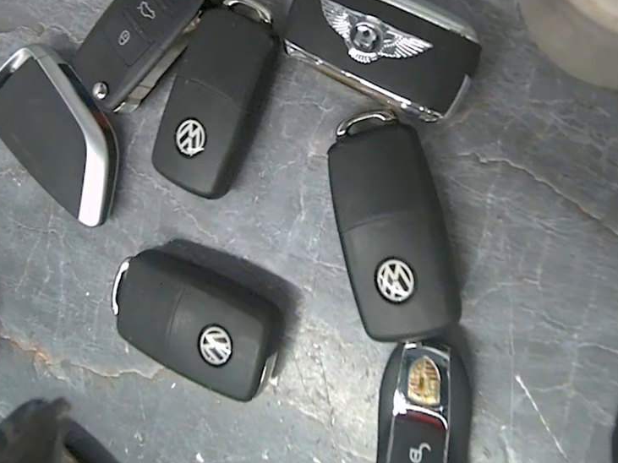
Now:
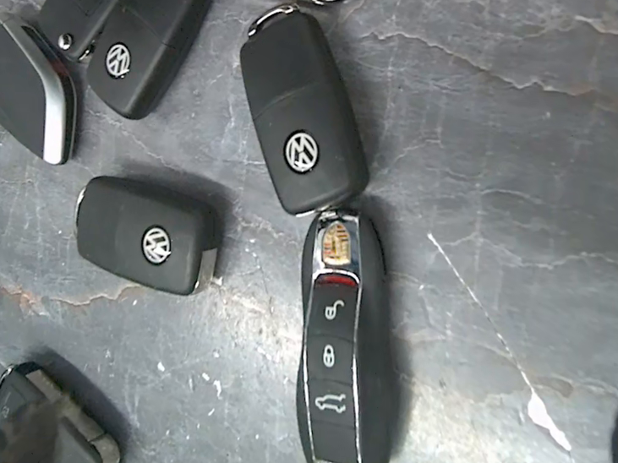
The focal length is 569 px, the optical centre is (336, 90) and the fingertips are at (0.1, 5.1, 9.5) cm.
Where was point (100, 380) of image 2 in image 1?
[126, 459]
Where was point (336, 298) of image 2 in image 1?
[422, 440]
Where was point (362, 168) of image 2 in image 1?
[456, 302]
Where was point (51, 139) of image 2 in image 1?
[90, 199]
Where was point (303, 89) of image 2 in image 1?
[403, 214]
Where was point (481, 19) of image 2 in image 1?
[597, 165]
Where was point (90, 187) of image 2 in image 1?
[136, 262]
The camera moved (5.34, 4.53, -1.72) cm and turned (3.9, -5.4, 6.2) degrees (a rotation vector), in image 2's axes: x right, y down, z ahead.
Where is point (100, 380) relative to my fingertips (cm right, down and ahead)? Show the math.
Match in image 1: (126, 459)
Lens distortion: small
Without the rotation = (126, 459) rotated by (-3.9, 5.4, -6.2) degrees = (220, 524)
Parallax in y = 524 - 380 = 144 px
Pixels from centre = 524 - 90 = 434 px
Depth = (focal length * move down - pixels from centre * move ahead) / parallax = (569 * 4.53 - 434 * (-1.72)) / 144 = (2577.57 - (-746.48)) / 144 = 3324.05 / 144 = 23.1 cm
Right of the camera: about -9.6 cm
Down from the camera: about 11.0 cm
From the fingertips = (right, down, depth) - fingertips = (-9.6, 11.0, 23.1) - (0.1, 5.1, 9.5) = (-9.7, 5.9, 13.6) cm
Would closing now pinch that exact spot? no
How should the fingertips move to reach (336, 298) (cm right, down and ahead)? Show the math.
Match in image 1: (422, 440)
Lens distortion: small
Without the rotation = (422, 440) rotated by (-3.9, 5.4, -6.2) degrees = (526, 489)
Parallax in y = 489 - 298 = 191 px
Pixels from centre = 489 - 90 = 399 px
Depth = (focal length * move down - pixels from centre * move ahead) / parallax = (569 * 4.53 - 399 * (-1.72)) / 191 = (2577.57 - (-686.28)) / 191 = 3263.85 / 191 = 17.1 cm
Right of the camera: about 0.0 cm
Down from the camera: about 5.8 cm
From the fingertips = (right, down, depth) - fingertips = (0.0, 5.8, 17.1) - (0.1, 5.1, 9.5) = (-0.1, 0.7, 7.6) cm
Would closing now pinch that exact spot? no
